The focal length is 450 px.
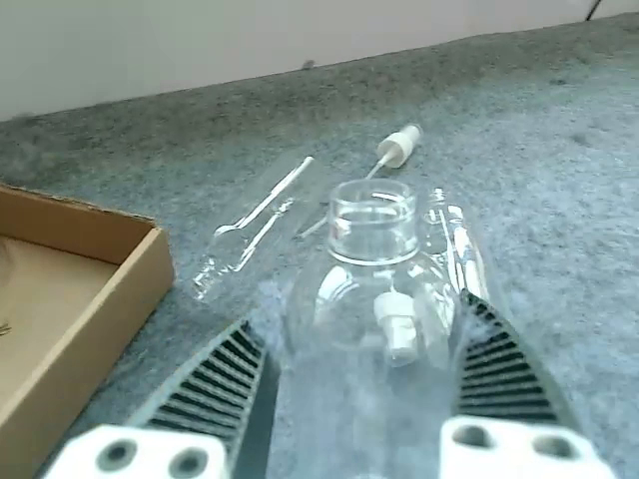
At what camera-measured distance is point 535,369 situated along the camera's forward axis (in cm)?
9.3

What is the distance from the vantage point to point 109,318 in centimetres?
20.4

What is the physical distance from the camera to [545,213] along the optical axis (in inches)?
12.12

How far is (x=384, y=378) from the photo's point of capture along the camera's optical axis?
107 mm

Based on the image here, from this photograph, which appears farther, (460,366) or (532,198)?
(532,198)

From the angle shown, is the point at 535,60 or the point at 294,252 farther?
the point at 535,60

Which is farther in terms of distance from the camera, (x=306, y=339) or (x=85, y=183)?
(x=85, y=183)

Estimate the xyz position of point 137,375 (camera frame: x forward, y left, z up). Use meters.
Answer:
(0.218, 0.088, -0.066)

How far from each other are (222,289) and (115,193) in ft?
0.406

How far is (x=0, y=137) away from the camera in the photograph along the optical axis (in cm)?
36.9

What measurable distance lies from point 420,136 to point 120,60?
26.8cm

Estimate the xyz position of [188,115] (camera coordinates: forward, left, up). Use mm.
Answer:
(397, 115, 108)

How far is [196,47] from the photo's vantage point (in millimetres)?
414

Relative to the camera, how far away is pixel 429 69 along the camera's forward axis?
465 mm

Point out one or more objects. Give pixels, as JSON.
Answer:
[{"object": "bottle", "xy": [370, 289]}]

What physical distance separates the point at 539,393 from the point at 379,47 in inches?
18.47

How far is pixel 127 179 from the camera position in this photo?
331mm

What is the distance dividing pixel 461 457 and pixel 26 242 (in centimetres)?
29.2
